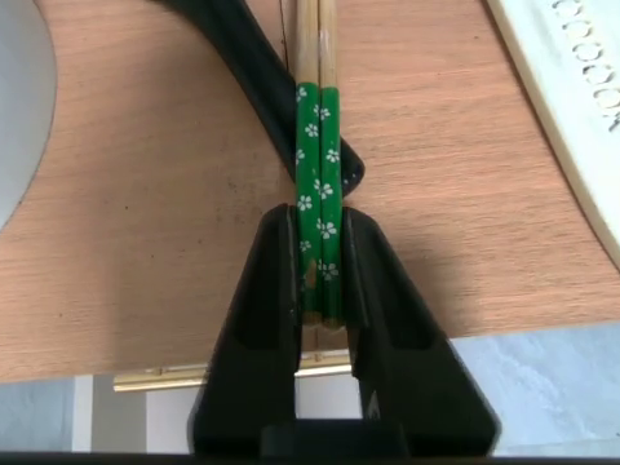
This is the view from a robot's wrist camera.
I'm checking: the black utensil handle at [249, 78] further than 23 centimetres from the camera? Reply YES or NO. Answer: NO
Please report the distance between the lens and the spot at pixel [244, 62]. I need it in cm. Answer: 15.3 centimetres or so.
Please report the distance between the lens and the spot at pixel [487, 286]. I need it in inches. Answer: 6.1 inches, roughly.
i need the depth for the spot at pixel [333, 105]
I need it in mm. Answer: Its depth is about 142 millimetres.
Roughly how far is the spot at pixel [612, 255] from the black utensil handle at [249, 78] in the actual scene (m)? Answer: 0.144 metres or so.
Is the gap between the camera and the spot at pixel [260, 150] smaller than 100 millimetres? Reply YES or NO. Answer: NO
